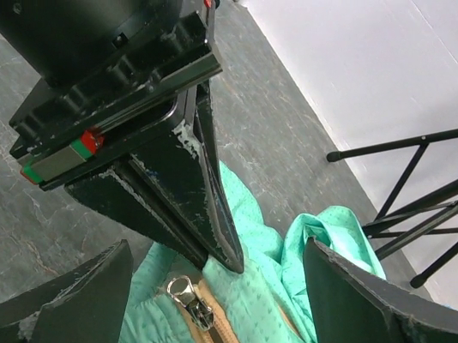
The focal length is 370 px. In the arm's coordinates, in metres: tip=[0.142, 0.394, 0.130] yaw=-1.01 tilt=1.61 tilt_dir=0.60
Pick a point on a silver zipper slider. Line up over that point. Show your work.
Silver zipper slider: pixel (181, 291)
Going straight down, the gripper lands at: (210, 253)
Error right in the image ≈ 0.005 m, ignoring height (the point only appears left of the landing spot because of the viewpoint)
Error up in the image ≈ -0.004 m
Image right, in the arm's axes = (cos(yaw), sin(yaw)) = (cos(-1.01), sin(-1.01)) = (0.532, -0.847)
Image up, in the arm's axes = (-sin(yaw), cos(yaw)) = (0.847, 0.532)
Move = error right × image right + error up × image up = 0.005 × (0.532, -0.847) + (-0.004) × (0.847, 0.532) = (-0.001, -0.006) m
Goal = tip + move = (0.142, 0.394) + (-0.001, -0.006) = (0.141, 0.388) m
Length of the move = √((-0.001)² + (-0.006)²) = 0.006 m
Lined up to begin with (within 0.02 m)? 0.006 < 0.02, so yes
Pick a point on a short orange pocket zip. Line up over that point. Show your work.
Short orange pocket zip: pixel (211, 330)
Going straight down, the gripper lands at: (210, 253)
Error right in the image ≈ 0.020 m
Error up in the image ≈ -0.019 m
Image right, in the arm's axes = (cos(yaw), sin(yaw)) = (cos(-1.01), sin(-1.01)) = (0.532, -0.847)
Image up, in the arm's axes = (-sin(yaw), cos(yaw)) = (0.847, 0.532)
Move = error right × image right + error up × image up = 0.020 × (0.532, -0.847) + (-0.019) × (0.847, 0.532) = (-0.005, -0.027) m
Goal = tip + move = (0.142, 0.394) + (-0.005, -0.027) = (0.137, 0.367) m
Length of the move = √((-0.005)² + (-0.027)²) = 0.027 m
Lined up to begin with (within 0.02 m)? 0.027 ≥ 0.02, so no
